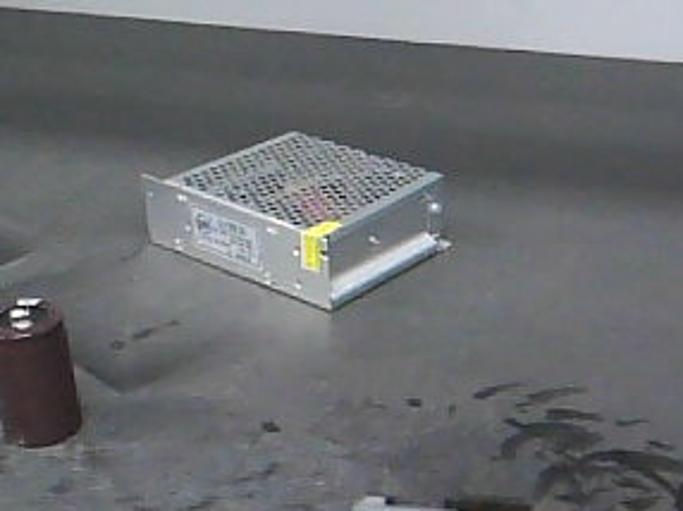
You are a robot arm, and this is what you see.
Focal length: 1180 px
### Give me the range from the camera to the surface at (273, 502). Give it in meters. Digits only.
0.444

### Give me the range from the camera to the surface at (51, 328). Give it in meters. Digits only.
0.471

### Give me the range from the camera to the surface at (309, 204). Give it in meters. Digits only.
0.603

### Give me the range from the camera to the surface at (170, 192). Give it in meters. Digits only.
0.628

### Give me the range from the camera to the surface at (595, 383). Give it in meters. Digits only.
0.510

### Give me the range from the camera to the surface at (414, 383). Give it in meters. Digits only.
0.516

